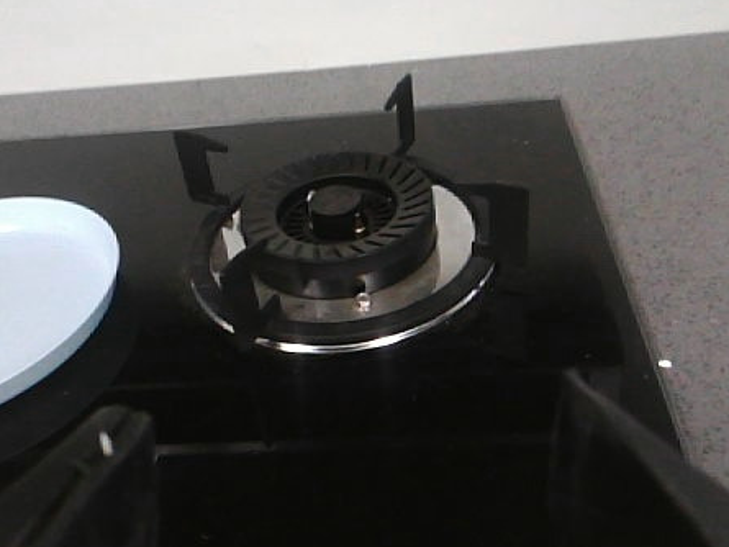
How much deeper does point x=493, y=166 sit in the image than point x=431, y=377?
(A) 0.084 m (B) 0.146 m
B
